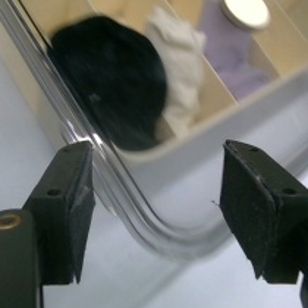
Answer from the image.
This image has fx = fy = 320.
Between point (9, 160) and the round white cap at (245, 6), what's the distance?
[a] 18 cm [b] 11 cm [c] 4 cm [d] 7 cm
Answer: [a]
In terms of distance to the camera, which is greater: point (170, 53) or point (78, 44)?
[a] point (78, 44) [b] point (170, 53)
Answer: [b]
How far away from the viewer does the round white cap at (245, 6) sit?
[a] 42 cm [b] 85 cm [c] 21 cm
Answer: [c]
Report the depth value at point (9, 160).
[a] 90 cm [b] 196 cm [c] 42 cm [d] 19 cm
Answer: [d]
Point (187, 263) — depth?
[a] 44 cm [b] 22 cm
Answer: [b]
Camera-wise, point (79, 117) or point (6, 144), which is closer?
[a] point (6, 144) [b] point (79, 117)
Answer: [b]
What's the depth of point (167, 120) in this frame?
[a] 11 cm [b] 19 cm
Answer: [b]
